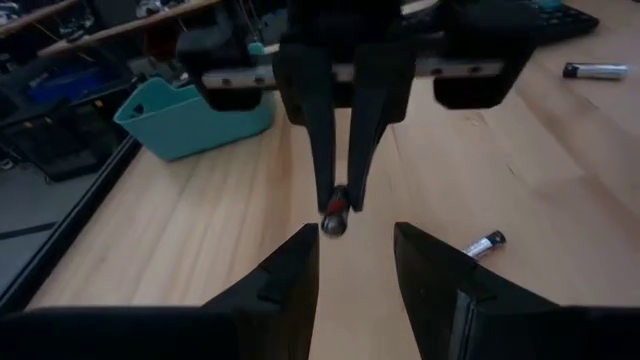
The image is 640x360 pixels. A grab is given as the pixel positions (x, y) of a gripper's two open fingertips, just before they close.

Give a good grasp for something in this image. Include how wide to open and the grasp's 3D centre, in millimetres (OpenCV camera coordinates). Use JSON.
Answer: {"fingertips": [[456, 266], [515, 226]], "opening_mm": 54, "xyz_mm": [115, 44, 225]}

